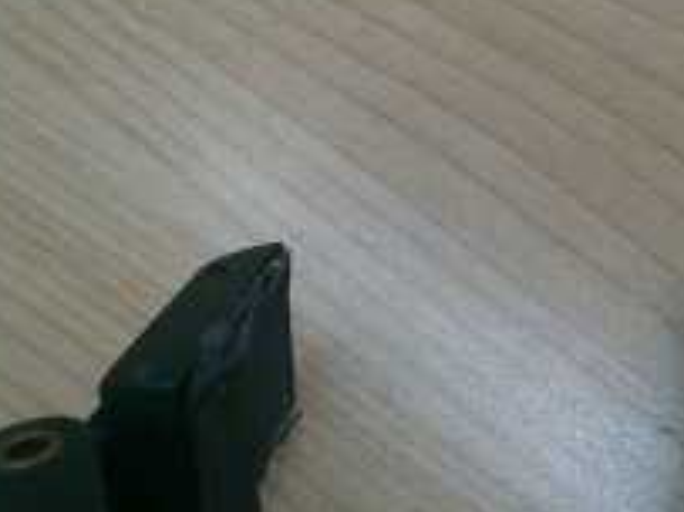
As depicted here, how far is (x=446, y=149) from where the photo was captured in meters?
0.124

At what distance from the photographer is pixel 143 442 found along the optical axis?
0.220 feet

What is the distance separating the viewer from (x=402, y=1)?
140 mm

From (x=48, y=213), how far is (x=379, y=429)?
0.067 m

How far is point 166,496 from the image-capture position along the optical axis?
0.068m

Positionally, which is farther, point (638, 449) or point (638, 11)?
point (638, 11)

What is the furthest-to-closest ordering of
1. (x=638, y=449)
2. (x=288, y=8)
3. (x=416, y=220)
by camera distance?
(x=288, y=8)
(x=416, y=220)
(x=638, y=449)

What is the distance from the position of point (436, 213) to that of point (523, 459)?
0.041m

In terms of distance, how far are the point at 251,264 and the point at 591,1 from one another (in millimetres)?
89

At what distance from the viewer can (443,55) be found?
13.3 centimetres

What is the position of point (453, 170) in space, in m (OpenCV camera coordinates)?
(0.019, -0.014, 0.122)

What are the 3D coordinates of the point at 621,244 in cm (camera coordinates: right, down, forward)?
(4.4, -0.2, 11.1)

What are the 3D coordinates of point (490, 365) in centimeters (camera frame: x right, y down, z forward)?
(2.2, 1.6, 10.6)

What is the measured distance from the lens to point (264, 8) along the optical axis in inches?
5.69

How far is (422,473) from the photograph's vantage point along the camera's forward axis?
10.1cm

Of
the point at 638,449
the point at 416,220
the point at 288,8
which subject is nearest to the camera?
the point at 638,449

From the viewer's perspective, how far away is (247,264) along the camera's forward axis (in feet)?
0.292

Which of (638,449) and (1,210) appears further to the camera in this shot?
(1,210)

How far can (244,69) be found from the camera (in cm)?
13.8

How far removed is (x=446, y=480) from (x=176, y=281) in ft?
0.171

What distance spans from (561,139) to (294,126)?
0.046 meters

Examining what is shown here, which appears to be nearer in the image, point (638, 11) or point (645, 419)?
point (645, 419)
